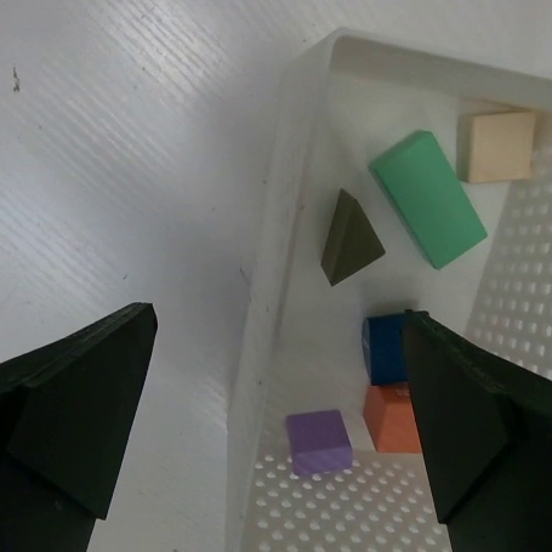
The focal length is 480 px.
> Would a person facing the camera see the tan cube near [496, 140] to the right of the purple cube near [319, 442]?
No
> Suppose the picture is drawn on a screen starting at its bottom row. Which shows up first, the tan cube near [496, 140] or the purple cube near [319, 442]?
The purple cube
